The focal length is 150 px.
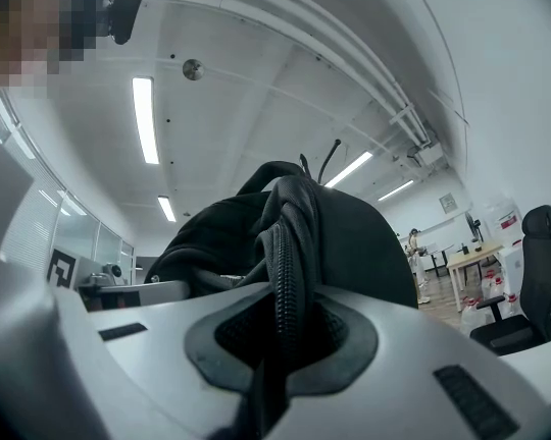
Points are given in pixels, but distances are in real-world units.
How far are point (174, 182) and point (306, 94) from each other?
3621mm

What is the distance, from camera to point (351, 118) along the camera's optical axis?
7.467ft

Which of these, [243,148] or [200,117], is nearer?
[200,117]

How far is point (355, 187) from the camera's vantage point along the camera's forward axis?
4260 millimetres

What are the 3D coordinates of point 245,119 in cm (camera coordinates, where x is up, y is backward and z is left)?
(172.2, -234.4, 54.7)

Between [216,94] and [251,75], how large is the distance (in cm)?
59.3

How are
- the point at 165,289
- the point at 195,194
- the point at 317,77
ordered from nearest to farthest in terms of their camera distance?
the point at 165,289, the point at 317,77, the point at 195,194

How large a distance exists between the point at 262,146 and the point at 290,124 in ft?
2.37

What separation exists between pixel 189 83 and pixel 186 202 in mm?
3509

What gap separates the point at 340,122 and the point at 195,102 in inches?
99.06

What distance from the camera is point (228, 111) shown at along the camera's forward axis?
84.74 inches

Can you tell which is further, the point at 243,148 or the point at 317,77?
the point at 243,148

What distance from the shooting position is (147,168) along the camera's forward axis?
2757 mm

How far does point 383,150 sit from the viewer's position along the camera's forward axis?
2844 millimetres

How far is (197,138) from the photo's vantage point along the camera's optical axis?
253.4 cm

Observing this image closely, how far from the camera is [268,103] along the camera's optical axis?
6.882 feet

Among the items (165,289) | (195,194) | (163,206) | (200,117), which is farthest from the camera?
(195,194)

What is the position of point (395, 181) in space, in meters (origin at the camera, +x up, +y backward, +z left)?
(1.187, -3.978, -3.797)

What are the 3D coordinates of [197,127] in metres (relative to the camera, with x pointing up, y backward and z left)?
(1.606, -2.333, 1.412)

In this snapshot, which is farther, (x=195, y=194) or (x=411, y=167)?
(x=195, y=194)

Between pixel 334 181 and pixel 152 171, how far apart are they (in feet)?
12.86

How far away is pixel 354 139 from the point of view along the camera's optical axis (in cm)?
269.5

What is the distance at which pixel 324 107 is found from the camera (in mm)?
2130
